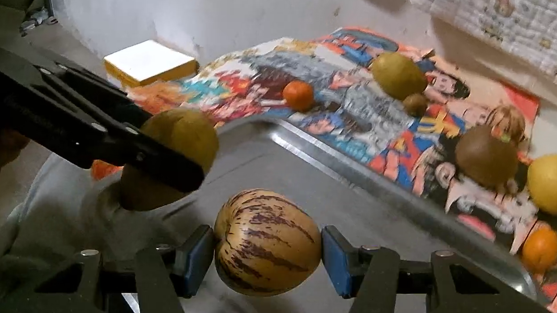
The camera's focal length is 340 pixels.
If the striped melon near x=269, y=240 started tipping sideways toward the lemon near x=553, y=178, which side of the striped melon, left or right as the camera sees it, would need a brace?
right

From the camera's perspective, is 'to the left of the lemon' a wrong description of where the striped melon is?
no

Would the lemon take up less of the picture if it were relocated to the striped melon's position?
no

